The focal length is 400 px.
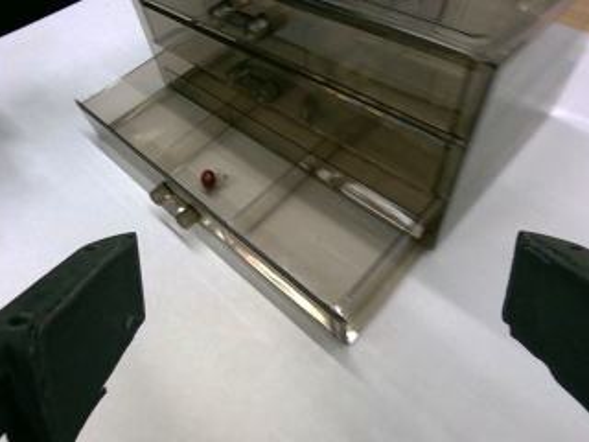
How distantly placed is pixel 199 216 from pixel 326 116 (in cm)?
8.2

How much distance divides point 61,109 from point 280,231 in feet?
0.710

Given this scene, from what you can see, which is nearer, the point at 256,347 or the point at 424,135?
the point at 424,135

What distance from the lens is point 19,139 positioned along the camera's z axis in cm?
28.9

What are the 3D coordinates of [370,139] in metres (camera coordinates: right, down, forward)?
(0.034, -0.036, 0.178)

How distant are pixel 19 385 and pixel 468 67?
0.446 ft

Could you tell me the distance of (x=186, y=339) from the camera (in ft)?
0.606

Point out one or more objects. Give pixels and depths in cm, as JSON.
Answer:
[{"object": "bottom drawer", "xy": [265, 236], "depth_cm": 21.5}, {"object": "red bead", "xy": [210, 175], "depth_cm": 23.1}]

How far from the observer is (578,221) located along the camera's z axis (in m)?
0.204

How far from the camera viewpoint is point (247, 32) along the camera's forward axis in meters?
0.177

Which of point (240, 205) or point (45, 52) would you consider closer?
point (240, 205)

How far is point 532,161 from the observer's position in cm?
23.1

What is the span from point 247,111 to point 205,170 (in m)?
0.045

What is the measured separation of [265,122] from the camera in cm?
23.5

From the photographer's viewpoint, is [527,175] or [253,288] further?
[527,175]

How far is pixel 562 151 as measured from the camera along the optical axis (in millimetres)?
233

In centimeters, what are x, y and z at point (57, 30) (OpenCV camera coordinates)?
(-23.3, -18.8, 38.7)

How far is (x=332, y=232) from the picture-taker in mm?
212
